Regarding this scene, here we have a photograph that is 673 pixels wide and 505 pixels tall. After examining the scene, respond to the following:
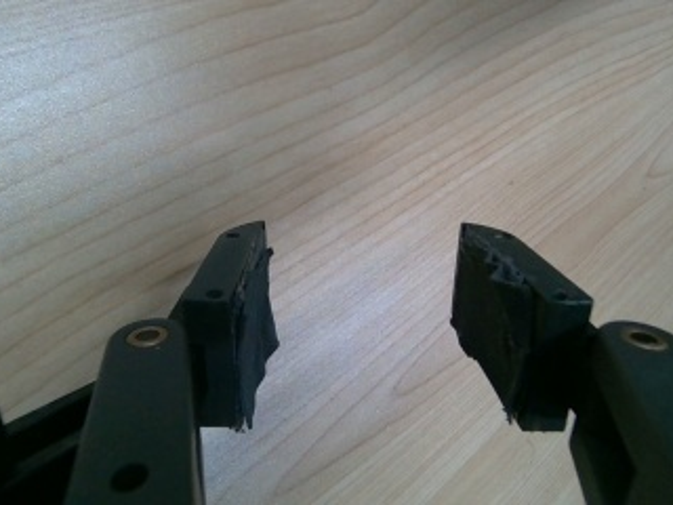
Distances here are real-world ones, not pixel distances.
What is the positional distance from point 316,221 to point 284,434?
2.53 inches

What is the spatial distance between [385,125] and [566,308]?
0.094 m

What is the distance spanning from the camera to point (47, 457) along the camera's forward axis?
0.198 ft

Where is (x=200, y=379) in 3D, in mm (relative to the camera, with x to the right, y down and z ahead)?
(-23, 21, 75)

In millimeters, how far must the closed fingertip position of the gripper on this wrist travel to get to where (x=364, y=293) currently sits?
39

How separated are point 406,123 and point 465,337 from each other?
0.083m

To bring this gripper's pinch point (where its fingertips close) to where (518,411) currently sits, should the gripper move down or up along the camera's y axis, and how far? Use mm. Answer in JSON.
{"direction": "down", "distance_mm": 25}

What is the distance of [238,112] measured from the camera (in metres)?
0.123

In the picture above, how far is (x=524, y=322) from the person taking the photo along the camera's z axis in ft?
0.252

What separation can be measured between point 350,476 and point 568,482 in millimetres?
129

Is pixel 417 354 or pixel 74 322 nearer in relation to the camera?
pixel 74 322

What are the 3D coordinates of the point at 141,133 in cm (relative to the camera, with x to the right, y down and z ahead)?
(-4.8, -2.9, 11.0)

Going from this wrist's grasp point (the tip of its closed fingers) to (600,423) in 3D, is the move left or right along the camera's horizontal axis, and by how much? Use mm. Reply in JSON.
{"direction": "right", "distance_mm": 34}

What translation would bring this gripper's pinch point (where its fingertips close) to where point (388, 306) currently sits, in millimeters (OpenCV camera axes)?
(12, 16, 42)

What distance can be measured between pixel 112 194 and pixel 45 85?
27mm

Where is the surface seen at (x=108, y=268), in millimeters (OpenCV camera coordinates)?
(-55, 4, 108)

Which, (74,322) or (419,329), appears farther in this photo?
(419,329)

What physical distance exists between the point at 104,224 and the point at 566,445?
21.6 cm

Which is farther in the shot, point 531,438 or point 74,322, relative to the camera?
point 531,438

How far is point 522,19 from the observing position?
183 millimetres

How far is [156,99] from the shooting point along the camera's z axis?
0.111 meters

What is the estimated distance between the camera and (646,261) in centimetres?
24.5

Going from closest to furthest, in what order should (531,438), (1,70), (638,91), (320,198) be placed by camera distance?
1. (1,70)
2. (320,198)
3. (531,438)
4. (638,91)

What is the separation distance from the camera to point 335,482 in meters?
0.146

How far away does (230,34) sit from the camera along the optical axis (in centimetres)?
12.1

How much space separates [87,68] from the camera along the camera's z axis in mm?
103

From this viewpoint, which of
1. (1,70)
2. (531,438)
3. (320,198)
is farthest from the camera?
(531,438)
